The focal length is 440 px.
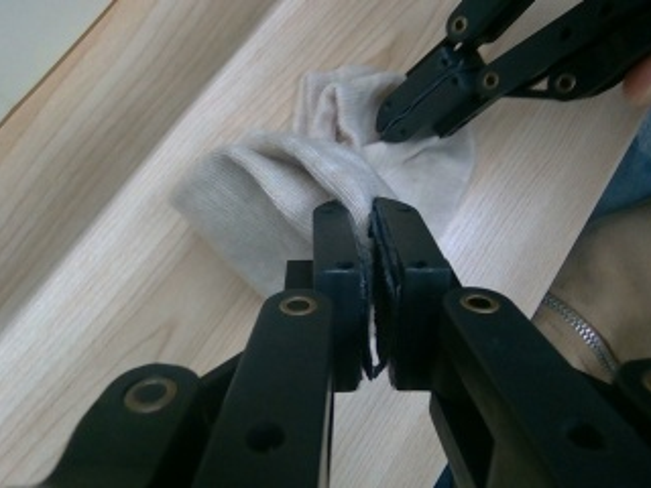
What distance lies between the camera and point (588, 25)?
0.369 feet

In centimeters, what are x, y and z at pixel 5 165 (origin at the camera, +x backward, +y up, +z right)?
(-15.3, 2.7, -11.1)

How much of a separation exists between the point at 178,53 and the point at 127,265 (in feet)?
0.270

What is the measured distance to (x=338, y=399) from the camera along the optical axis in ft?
0.571

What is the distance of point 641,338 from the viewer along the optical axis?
0.218m

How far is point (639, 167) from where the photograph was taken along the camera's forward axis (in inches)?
11.82

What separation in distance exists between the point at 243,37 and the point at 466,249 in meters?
0.127

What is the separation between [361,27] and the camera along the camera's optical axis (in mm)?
186

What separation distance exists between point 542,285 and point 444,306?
0.149m

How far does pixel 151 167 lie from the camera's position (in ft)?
0.537

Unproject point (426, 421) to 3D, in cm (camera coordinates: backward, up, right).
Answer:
(-18.2, -7.4, 4.1)

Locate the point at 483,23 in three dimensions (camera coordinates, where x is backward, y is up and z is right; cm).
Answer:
(-13.5, 6.8, 4.9)

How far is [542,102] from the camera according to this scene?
20.4 centimetres

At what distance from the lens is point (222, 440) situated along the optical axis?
47 millimetres

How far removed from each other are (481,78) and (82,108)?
0.138 metres

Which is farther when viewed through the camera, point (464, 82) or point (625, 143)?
point (625, 143)

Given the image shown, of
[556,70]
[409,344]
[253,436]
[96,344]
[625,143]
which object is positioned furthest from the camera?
[625,143]

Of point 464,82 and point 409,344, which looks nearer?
point 409,344

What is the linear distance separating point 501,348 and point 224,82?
15.0 cm

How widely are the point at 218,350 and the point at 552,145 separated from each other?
17.4cm

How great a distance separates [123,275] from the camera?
0.522 ft

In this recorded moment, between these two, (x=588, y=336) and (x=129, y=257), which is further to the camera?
(x=588, y=336)

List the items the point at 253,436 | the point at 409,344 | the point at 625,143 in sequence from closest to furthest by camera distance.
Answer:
the point at 253,436 → the point at 409,344 → the point at 625,143
